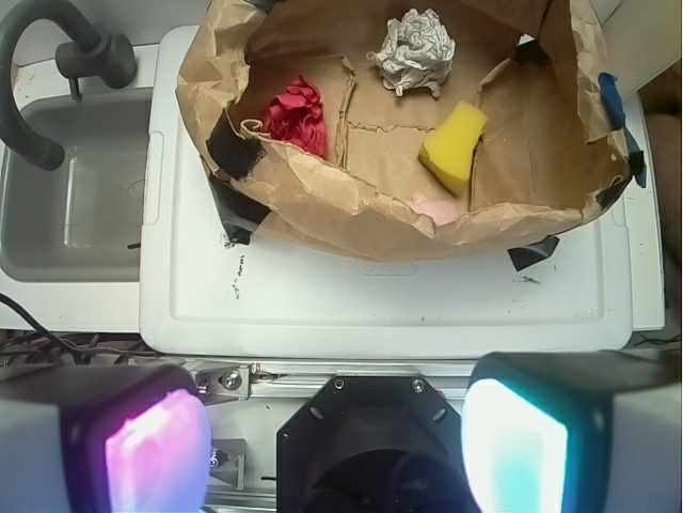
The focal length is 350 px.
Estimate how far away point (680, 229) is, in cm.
28.0
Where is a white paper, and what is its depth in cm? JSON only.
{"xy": [416, 53], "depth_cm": 26.2}
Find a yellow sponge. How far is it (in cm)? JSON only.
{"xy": [446, 150], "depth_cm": 26.0}
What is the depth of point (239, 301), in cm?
29.1
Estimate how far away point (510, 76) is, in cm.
28.9
